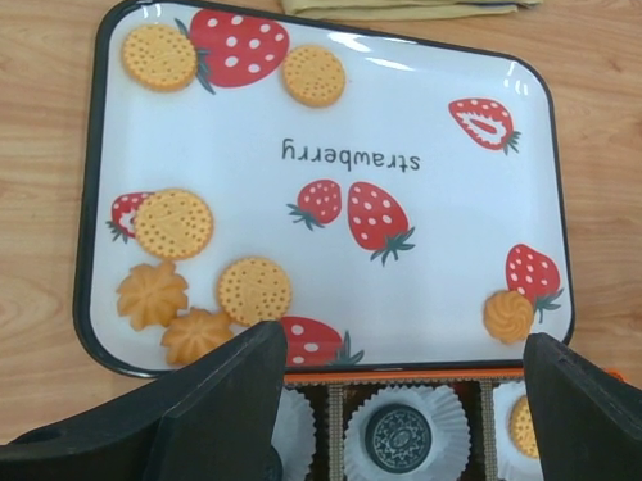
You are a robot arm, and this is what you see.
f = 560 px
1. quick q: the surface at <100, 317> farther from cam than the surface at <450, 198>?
no
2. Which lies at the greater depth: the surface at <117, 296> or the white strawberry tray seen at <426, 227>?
the white strawberry tray seen at <426, 227>
